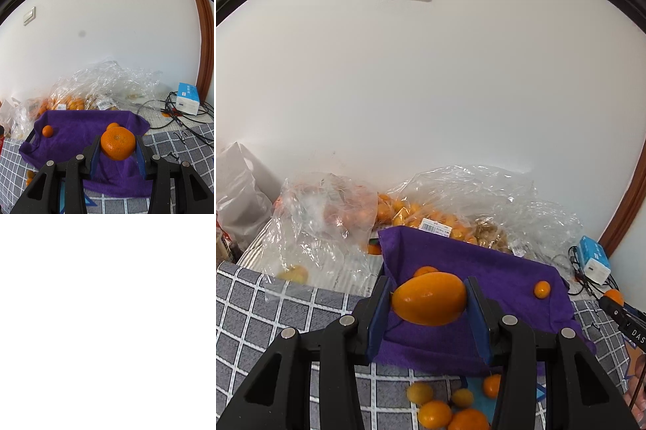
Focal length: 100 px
3D dist the blue-white box at pixel (x=188, y=99) to the round mandarin at pixel (x=118, y=146): 11.7 inches.
more remote of the blue-white box at pixel (x=188, y=99) and the point at (x=100, y=161): The blue-white box at pixel (x=188, y=99).
estimated depth of the purple cloth at pixel (x=76, y=131): 11.3 inches.
shallower of the round mandarin at pixel (x=118, y=146) and the point at (x=82, y=148): The round mandarin at pixel (x=118, y=146).
